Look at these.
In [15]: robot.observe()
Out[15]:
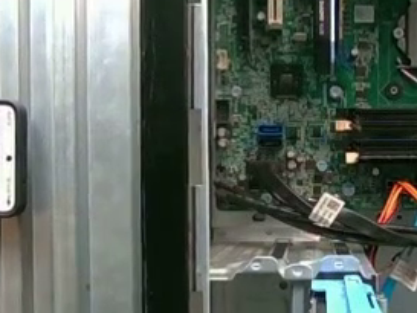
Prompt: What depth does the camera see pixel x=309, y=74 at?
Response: roughly 15.8 inches

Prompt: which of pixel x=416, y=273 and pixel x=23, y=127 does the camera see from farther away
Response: pixel x=23, y=127

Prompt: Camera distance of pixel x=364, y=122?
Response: roughly 15.1 inches

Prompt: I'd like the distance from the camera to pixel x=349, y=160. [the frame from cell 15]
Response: roughly 14.6 inches

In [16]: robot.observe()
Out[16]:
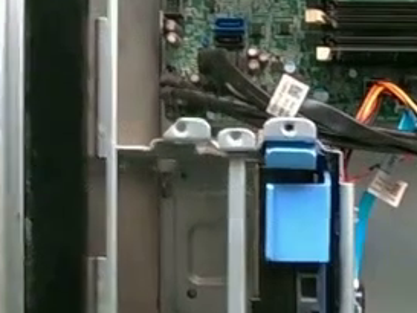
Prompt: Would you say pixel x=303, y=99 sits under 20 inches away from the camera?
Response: yes

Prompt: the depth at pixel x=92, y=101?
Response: roughly 7.9 inches

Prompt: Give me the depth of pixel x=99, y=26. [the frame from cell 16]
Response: roughly 7.9 inches

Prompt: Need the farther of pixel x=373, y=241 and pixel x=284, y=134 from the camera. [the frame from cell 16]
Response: pixel x=373, y=241

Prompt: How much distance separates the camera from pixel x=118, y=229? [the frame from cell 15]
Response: roughly 17.2 inches

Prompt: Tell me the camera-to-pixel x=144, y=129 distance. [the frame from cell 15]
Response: roughly 10.0 inches

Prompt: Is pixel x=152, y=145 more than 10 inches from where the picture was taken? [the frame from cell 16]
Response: no

